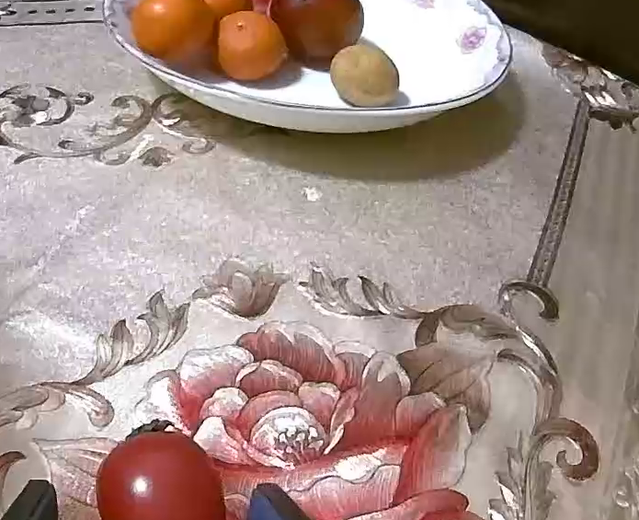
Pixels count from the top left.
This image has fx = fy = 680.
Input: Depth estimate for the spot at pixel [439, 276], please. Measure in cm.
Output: 23.3
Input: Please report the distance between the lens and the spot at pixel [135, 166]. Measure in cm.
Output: 25.2
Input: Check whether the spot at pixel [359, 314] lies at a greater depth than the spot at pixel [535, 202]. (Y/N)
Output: N.
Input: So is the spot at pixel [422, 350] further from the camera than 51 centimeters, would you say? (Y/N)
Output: N.
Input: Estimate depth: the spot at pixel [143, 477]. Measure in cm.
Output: 12.5
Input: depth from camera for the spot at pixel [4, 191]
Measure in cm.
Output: 23.2
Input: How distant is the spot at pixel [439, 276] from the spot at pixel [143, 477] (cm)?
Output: 13.7
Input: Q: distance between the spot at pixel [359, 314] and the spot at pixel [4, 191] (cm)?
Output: 13.6
